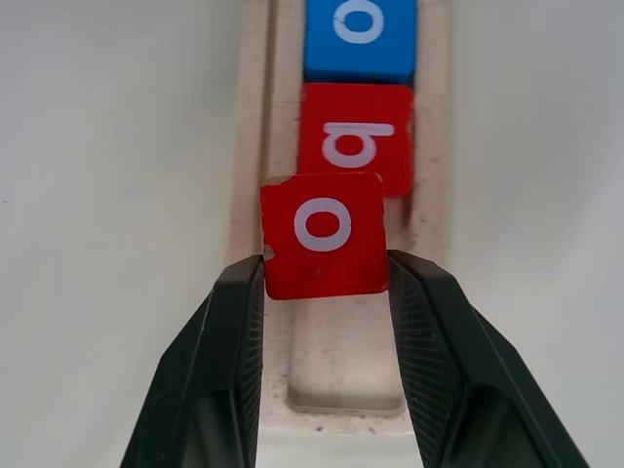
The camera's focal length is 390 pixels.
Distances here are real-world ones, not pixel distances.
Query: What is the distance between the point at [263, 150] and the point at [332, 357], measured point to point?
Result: About 6.4 cm.
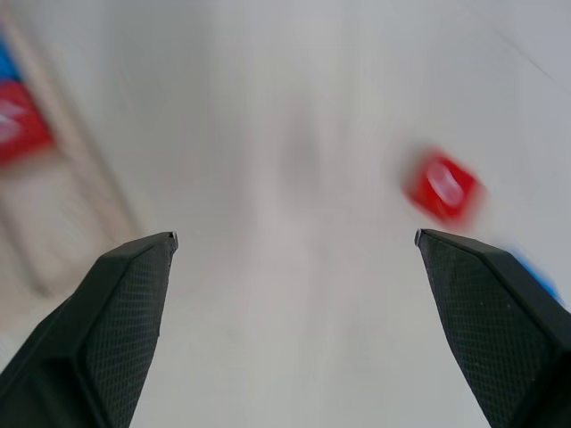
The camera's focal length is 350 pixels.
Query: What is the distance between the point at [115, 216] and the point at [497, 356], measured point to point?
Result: About 15.9 cm.
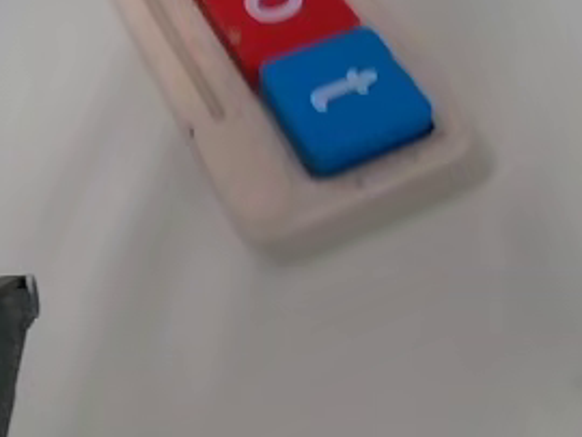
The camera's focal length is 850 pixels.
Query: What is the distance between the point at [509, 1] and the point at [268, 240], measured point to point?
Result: About 9.3 cm.
